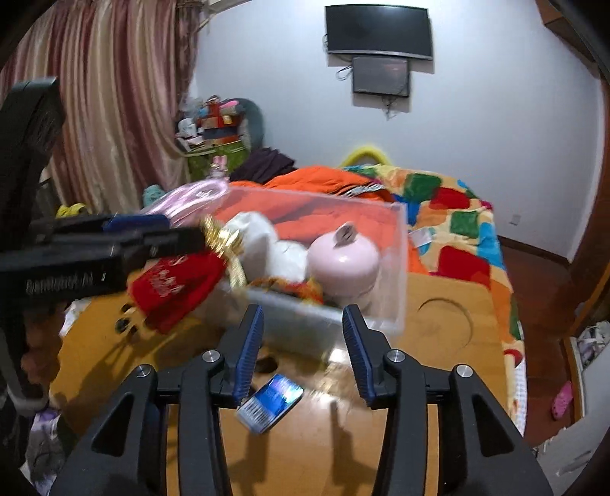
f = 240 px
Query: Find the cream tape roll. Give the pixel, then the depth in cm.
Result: No cream tape roll in view, so I can't say.
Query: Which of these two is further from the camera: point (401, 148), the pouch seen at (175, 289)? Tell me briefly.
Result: As for point (401, 148) and the pouch seen at (175, 289), the farther away is point (401, 148).
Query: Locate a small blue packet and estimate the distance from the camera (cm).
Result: (270, 402), 14.9 centimetres
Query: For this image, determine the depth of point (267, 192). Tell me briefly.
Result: Along the camera's viewing axis, point (267, 192) is 28.1 centimetres out.
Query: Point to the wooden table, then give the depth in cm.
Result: (438, 305), 22.4 centimetres
